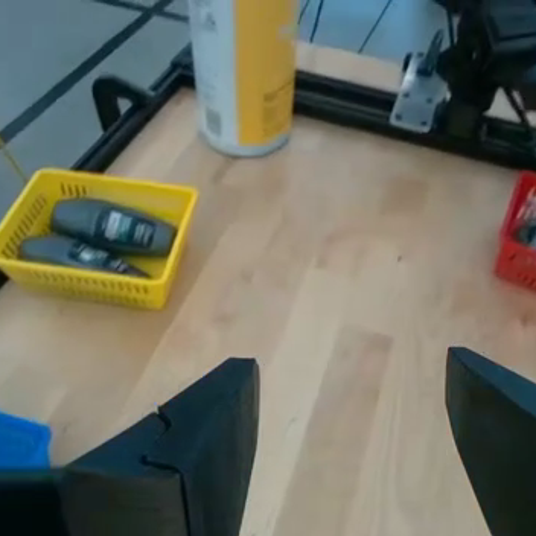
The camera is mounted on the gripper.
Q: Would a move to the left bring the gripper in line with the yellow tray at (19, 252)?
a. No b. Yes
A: b
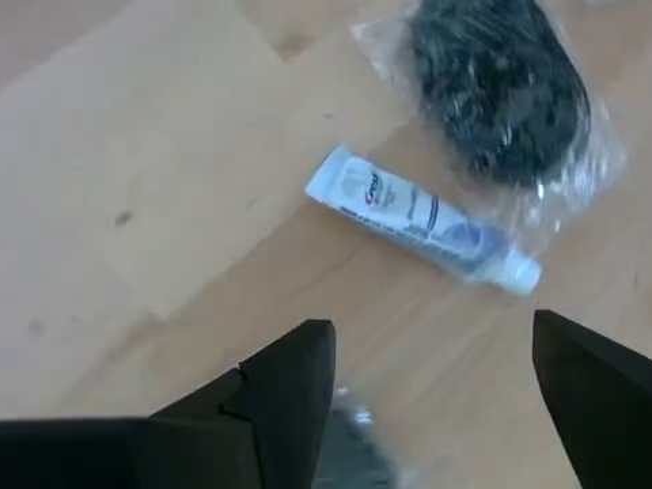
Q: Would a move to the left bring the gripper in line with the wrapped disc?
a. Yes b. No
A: b
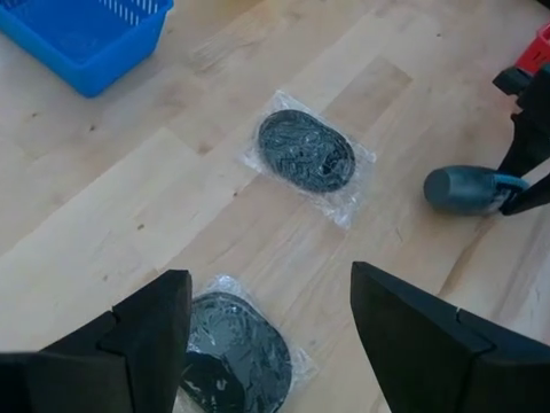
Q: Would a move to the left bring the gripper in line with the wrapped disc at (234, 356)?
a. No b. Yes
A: b
